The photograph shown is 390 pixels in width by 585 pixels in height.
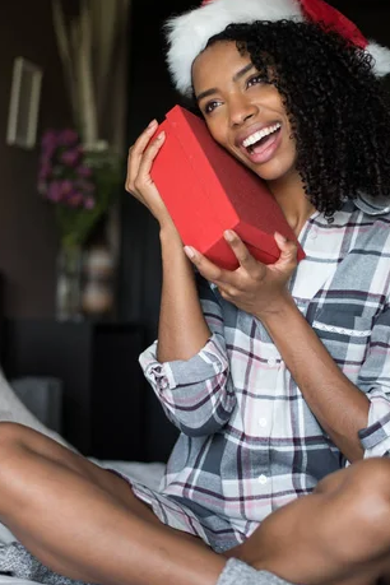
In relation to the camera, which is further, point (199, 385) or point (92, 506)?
point (199, 385)

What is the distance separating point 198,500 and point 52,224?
2.28 meters

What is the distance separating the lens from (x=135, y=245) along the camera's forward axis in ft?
12.2

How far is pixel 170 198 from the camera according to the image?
4.46 ft

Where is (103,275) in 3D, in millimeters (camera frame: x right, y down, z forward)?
(-323, -59, 3468)

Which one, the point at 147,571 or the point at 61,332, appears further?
the point at 61,332

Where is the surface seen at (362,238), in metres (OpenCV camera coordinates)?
(0.25, -0.08, 1.44)

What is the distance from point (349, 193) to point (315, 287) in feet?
0.55

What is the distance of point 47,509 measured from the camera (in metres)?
1.11

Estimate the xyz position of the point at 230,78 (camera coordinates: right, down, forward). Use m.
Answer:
(0.05, -0.32, 1.46)

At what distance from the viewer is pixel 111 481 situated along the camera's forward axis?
1285 millimetres

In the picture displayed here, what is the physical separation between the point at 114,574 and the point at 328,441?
394 millimetres

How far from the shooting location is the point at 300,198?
153 centimetres

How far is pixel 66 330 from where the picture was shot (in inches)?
117

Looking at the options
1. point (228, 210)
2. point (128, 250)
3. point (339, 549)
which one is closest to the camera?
point (339, 549)

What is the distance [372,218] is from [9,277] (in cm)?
189

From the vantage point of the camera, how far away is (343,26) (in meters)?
1.58

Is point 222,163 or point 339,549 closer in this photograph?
point 339,549

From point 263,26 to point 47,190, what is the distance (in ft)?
6.42

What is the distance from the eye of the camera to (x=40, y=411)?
2.61m

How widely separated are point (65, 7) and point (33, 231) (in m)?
0.89

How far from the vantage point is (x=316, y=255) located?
144 centimetres

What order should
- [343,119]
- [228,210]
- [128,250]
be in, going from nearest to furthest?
[228,210] → [343,119] → [128,250]
